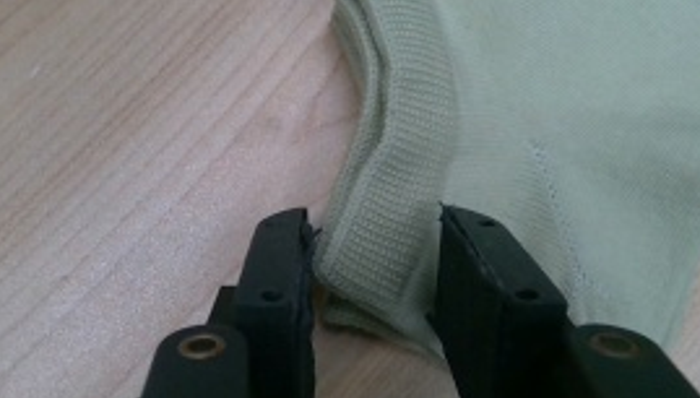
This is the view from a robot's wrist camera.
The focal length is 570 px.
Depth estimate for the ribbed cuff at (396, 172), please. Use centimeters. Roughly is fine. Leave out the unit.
10

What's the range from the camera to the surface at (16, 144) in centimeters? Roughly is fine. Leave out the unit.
11

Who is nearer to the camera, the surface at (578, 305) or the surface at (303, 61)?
surface at (578, 305)

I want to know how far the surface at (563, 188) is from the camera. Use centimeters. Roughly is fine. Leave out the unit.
10

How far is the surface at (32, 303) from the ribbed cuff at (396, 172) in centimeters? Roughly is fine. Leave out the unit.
8

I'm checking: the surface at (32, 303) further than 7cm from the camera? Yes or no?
yes

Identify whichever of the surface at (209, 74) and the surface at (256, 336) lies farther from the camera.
surface at (209, 74)

